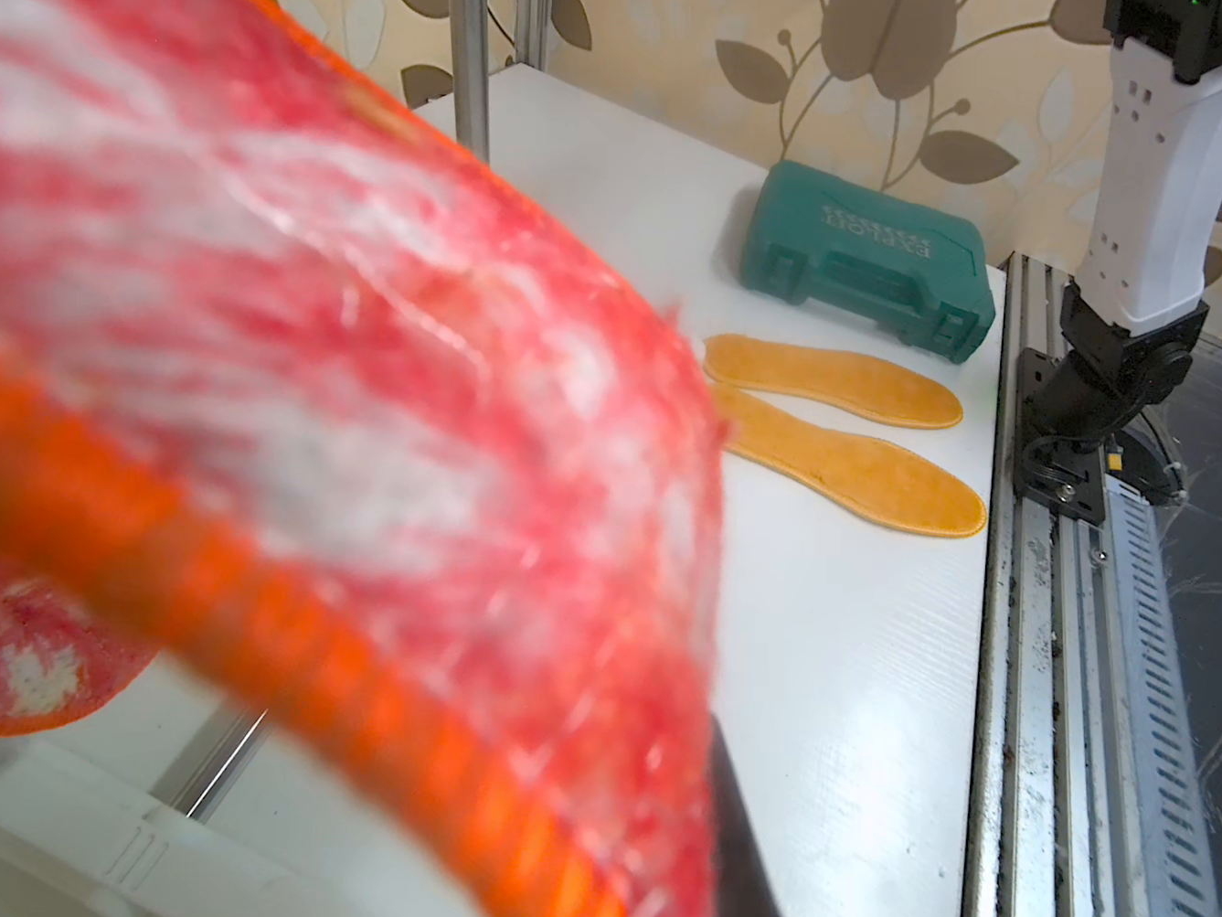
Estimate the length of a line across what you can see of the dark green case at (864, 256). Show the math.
Real span ≈ 24.1 cm
Endpoints: (753, 217), (994, 303)
Span in the image = sqrt((994 - 753)^2 + (303 - 217)^2) = 256 px
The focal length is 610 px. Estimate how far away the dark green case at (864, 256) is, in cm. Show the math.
Depth = focal length * real span / span in the image = 610 * 24.1 / 256 = 57.4 cm
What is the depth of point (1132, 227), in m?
0.391
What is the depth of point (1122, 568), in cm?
46.2
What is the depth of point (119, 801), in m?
0.231
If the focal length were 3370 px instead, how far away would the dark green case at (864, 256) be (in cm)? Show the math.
Depth = focal length * real span / span in the image = 3370 * 24.1 / 256 = 317.3 cm
